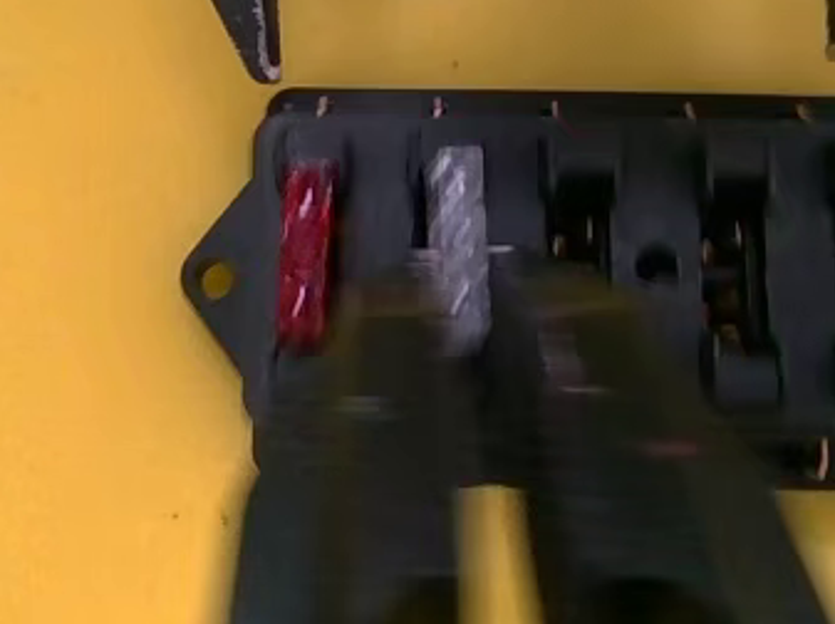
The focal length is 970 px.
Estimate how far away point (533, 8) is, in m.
0.140
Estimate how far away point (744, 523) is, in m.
0.062
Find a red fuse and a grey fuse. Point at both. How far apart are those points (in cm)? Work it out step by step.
Red fuse: at (303, 256), depth ≈ 10.1 cm
Grey fuse: at (459, 246), depth ≈ 10.4 cm
Offset across the image ≈ 1.7 cm
Depth offset = 10.4 − 10.1 = 0.3 cm
Distance = √(offset across the image² + depth offset²) = √(1.7² + 0.3²) = 1.7 cm
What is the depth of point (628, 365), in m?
0.073
